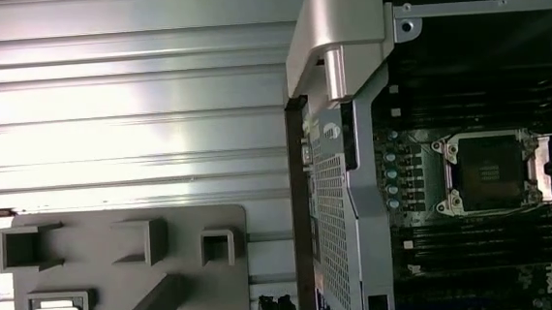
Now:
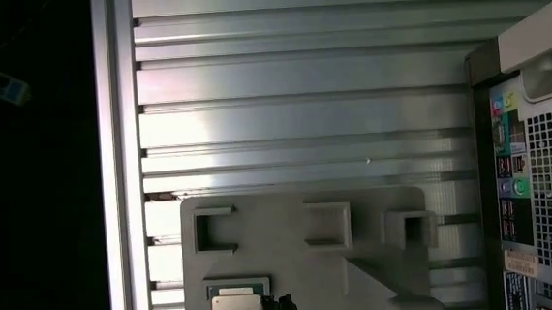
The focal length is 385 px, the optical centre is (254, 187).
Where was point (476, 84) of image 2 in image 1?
[287, 107]
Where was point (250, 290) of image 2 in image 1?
[69, 303]
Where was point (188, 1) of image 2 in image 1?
[21, 27]
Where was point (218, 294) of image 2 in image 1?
[39, 306]
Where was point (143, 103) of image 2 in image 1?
out of view
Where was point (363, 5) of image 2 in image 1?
[188, 29]
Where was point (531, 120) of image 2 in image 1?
[314, 143]
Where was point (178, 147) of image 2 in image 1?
[12, 167]
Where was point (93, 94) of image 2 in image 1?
hidden
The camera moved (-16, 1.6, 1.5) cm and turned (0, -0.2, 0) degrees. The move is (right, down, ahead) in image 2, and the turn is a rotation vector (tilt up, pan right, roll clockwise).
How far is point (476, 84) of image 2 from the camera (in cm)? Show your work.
Match in image 1: (287, 107)
Lens distortion: small
Corrected for the turn = (287, 107) rotated by (0, 0.2, 0) degrees = (288, 107)
Parallax in x = 288 - 476 = -188 px
Pixels from centre = 288 - 254 = 34 px
Depth = (focal length * move right - pixels from centre * move ahead) / parallax = (385 * (-16) - 34 * 1.5) / (-188) = (-6160 - 51) / (-188) = -6211 / (-188) = 33.0 cm
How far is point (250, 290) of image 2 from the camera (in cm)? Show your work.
Match in image 1: (69, 303)
Lens distortion: small
Corrected for the turn = (69, 303) rotated by (0, 0.2, 0) degrees = (71, 303)
Parallax in x = 71 - 250 = -179 px
Pixels from centre = 71 - 254 = -183 px
Depth = (focal length * move right - pixels from centre * move ahead) / parallax = (385 * (-16) - (-183) * 1.5) / (-179) = (-6160 - (-274.5)) / (-179) = -5885.5 / (-179) = 32.9 cm
